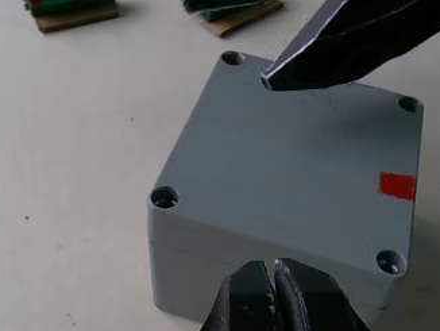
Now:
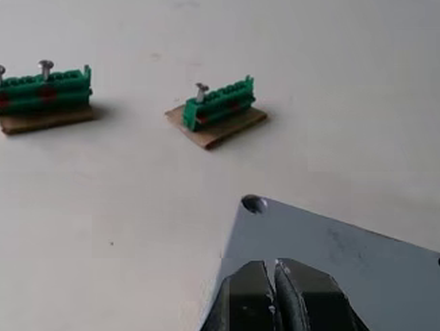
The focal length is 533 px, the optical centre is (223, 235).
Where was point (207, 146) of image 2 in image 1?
[221, 35]
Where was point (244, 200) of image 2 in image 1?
[224, 56]
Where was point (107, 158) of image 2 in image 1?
[130, 49]
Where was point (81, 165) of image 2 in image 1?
[107, 55]
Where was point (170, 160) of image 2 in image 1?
[187, 48]
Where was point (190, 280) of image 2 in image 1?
hidden
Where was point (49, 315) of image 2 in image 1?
[77, 173]
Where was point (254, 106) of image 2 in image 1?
out of view
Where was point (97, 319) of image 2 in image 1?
[117, 176]
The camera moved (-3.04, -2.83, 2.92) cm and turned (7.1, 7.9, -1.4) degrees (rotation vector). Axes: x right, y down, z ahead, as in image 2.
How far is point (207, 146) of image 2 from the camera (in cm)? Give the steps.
Same point in image 1: (221, 35)
Lens distortion: small
Without the rotation = (221, 35) rotated by (-7.1, -7.9, 1.4) degrees = (152, 105)
Disparity in x = 152 - 207 = -55 px
Pixels from centre = 152 - 223 = -71 px
Depth = (focal length * move right - pixels from centre * move ahead) / disparity = (533 * (-3.04) - (-71) * 2.92) / (-55) = (-1620.32 - (-207.32)) / (-55) = -1413 / (-55) = 25.7 cm
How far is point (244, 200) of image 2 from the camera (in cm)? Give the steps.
Same point in image 1: (224, 56)
Lens distortion: small
Without the rotation = (224, 56) rotated by (-7.1, -7.9, 1.4) degrees = (155, 125)
Disparity in x = 155 - 244 = -89 px
Pixels from centre = 155 - 223 = -68 px
Depth = (focal length * move right - pixels from centre * move ahead) / disparity = (533 * (-3.04) - (-68) * 2.92) / (-89) = (-1620.32 - (-198.56)) / (-89) = -1421.76 / (-89) = 16.0 cm
